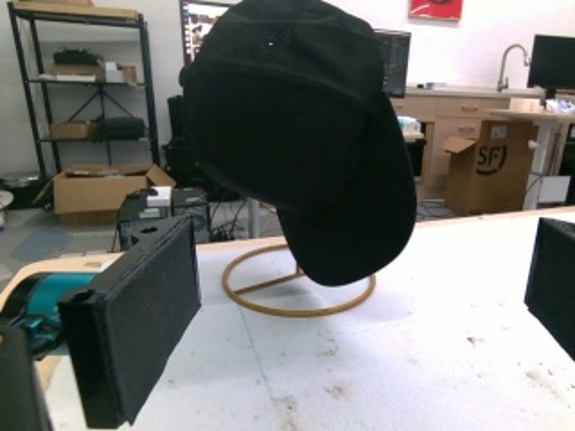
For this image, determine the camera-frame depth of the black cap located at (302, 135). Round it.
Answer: 0.3 m.
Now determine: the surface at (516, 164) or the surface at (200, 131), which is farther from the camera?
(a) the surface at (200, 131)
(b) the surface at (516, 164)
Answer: b
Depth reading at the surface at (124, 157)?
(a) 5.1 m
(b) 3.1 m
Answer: b
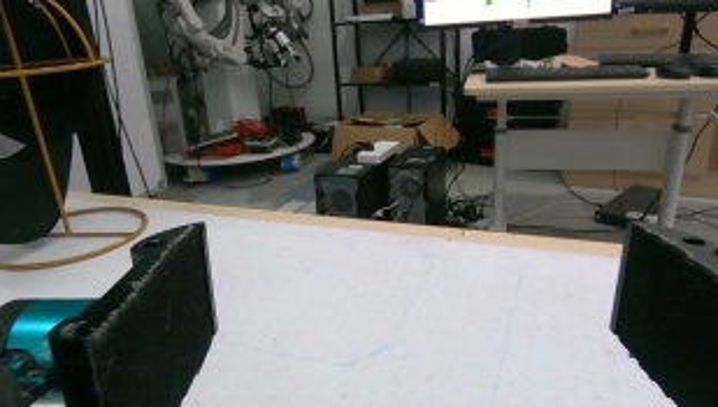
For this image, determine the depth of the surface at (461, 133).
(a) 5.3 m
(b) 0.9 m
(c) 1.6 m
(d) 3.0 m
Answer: d
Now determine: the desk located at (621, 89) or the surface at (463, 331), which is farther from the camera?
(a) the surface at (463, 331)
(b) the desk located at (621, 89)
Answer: b
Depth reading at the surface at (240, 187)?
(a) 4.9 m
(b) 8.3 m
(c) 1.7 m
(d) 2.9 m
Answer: d
